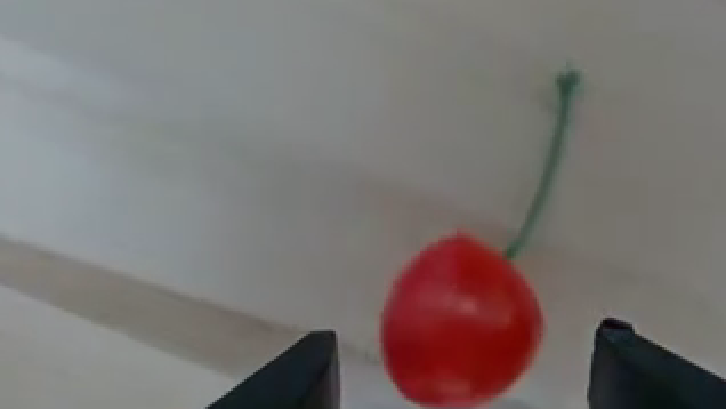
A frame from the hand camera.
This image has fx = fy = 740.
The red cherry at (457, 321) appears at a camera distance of 11cm.
